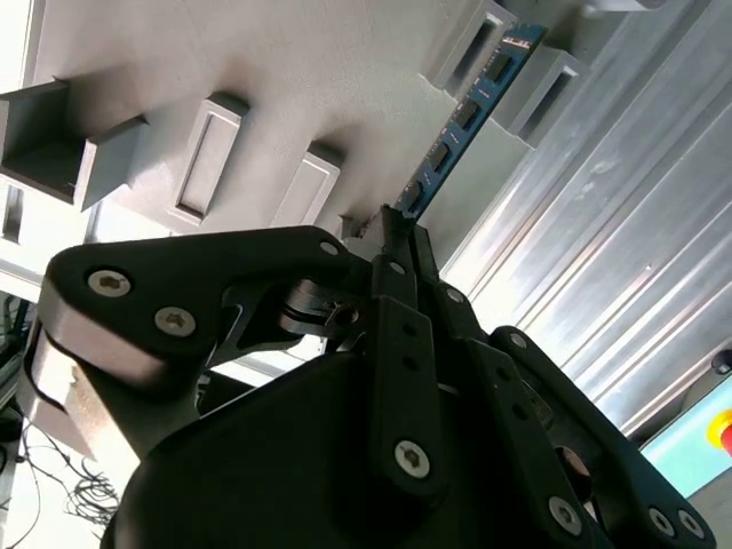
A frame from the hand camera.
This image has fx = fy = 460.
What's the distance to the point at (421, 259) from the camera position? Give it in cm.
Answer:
Maybe 14.4 centimeters.
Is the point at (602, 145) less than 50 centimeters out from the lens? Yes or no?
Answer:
yes
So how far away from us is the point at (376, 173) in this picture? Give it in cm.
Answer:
Looks like 21.4 centimeters.
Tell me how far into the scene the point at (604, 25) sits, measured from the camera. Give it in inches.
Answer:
Looks like 7.3 inches.
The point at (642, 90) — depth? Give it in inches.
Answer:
Maybe 7.8 inches.
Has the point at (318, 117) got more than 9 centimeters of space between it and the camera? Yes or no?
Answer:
yes
